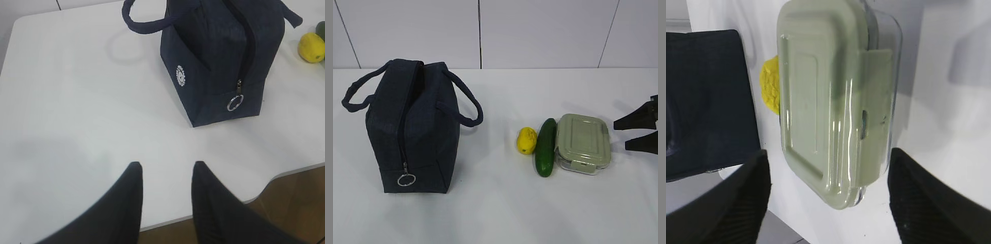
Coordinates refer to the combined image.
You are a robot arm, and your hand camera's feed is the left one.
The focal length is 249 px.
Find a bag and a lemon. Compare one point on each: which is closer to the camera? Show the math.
Bag: pixel (218, 61), depth ≈ 31.1 cm
Lemon: pixel (310, 47), depth ≈ 49.4 cm
Comparison: 31.1 < 49.4
Answer: bag
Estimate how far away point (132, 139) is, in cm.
40.7
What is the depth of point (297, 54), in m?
0.525
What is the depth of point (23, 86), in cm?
48.9
